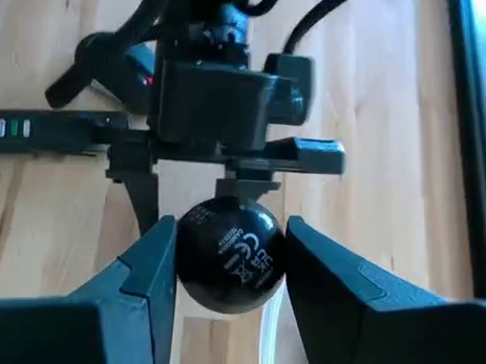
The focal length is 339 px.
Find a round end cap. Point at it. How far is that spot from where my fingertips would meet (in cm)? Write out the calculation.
Where the fingertips would meet: pixel (236, 233), depth ≈ 10.9 cm
Round end cap: pixel (226, 253), depth ≈ 9.2 cm
Ahead = object depth - fingertip depth = 9.2 - 10.9 = -1.7 cm
Right of the fingertips ≈ -0.4 cm
Down from the fingertips ≈ 0.2 cm
Straight-line distance = √(ahead² + right² + down²) = √((-1.7)² + (-0.4)² + 0.2²) = 1.8 cm
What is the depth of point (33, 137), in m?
0.307
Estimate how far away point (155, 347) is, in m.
0.068
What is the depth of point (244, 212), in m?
0.097
